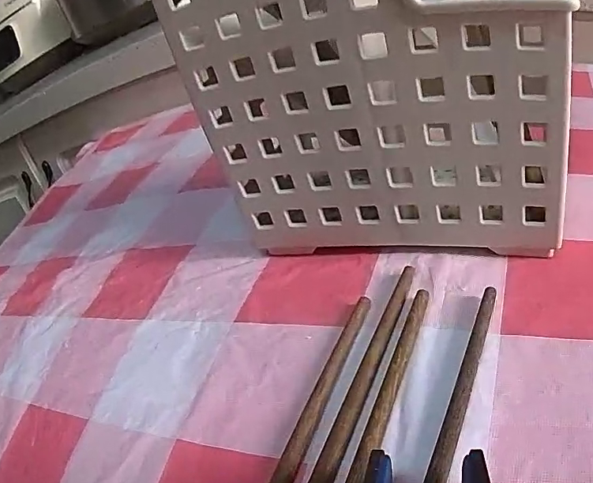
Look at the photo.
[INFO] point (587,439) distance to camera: 11.8 cm.
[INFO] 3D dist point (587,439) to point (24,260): 41.8 cm.
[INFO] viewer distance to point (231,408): 17.6 cm.
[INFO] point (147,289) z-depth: 26.1 cm.
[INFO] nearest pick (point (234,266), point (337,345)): Point (337,345).
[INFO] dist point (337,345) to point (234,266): 8.8 cm.
